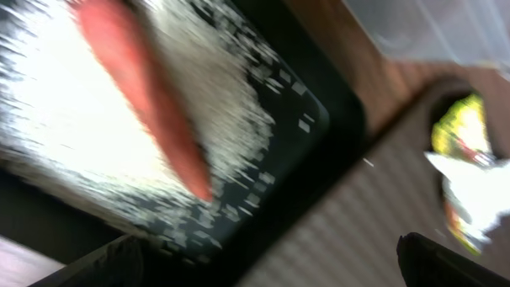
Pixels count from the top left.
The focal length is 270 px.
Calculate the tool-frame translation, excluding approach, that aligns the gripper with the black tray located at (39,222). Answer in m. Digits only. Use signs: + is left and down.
0.130, 0.032
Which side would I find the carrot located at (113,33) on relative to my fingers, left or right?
left
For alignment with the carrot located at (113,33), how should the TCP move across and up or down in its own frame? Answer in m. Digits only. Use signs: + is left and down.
0.076, -0.066
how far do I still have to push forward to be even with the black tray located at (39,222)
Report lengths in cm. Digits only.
5.0
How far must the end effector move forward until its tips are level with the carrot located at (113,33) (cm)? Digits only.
7.6
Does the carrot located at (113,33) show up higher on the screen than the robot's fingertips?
yes
